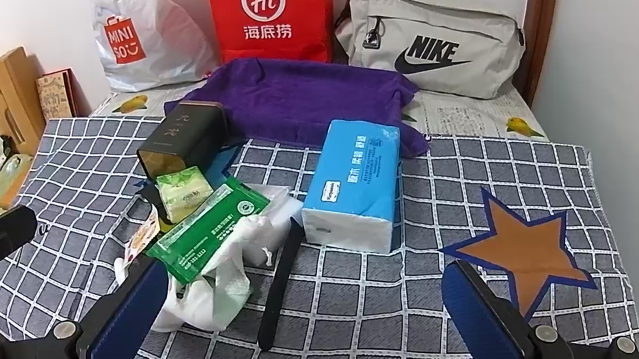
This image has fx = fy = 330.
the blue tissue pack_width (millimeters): 85
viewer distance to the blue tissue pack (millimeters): 309
